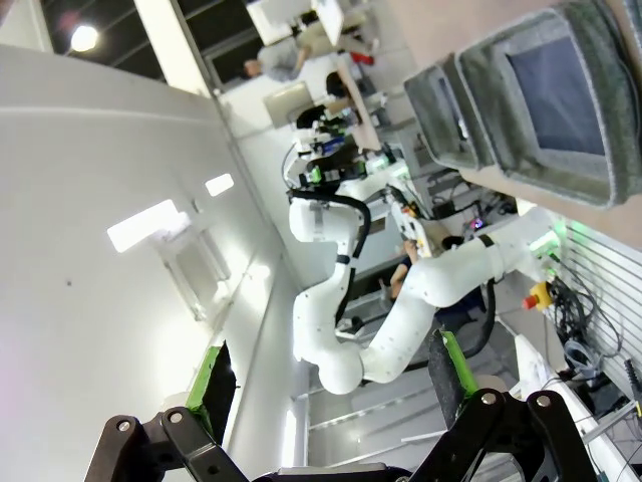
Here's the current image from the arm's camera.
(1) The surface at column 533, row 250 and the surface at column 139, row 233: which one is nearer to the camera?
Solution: surface at column 533, row 250
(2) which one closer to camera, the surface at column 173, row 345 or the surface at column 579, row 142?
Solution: surface at column 579, row 142
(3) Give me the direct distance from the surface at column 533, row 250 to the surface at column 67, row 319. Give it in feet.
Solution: 6.6
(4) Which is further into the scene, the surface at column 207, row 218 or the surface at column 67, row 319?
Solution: surface at column 207, row 218
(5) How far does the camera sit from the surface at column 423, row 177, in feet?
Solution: 7.1
